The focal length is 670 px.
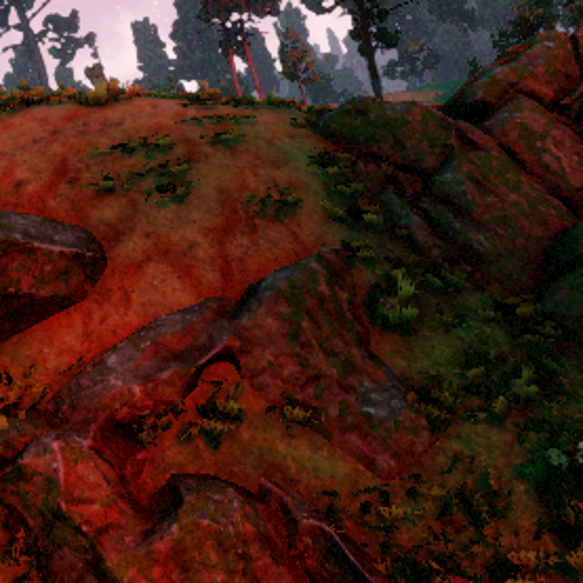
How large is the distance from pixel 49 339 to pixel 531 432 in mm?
5279

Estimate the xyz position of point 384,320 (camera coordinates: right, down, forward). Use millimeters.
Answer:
(1099, 280, 8350)

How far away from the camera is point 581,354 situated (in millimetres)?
8725

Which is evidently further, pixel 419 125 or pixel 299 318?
pixel 419 125

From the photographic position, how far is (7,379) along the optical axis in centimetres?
721

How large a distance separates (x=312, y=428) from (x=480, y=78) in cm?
802

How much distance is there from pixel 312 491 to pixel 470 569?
1.51 m

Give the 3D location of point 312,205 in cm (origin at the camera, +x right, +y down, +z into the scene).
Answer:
(29, -128, 957)

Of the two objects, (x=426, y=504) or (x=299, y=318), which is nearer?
(x=426, y=504)

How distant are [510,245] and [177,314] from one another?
5021 mm

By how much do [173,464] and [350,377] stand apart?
6.66 ft

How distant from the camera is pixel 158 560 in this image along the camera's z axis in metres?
6.09

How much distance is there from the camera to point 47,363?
7.36m

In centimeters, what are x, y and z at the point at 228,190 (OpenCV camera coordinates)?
(-89, -145, 928)

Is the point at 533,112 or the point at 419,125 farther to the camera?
the point at 533,112

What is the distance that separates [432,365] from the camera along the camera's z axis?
8159 millimetres

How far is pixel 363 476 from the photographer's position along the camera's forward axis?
713cm

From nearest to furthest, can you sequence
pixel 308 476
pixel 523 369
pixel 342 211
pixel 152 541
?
pixel 152 541, pixel 308 476, pixel 523 369, pixel 342 211

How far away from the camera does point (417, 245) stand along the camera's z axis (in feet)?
31.4

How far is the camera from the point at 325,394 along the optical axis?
24.4 ft

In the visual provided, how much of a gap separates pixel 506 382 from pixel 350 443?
211 centimetres

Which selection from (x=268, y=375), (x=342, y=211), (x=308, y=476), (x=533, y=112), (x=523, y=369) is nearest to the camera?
(x=308, y=476)

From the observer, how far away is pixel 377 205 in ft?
32.2
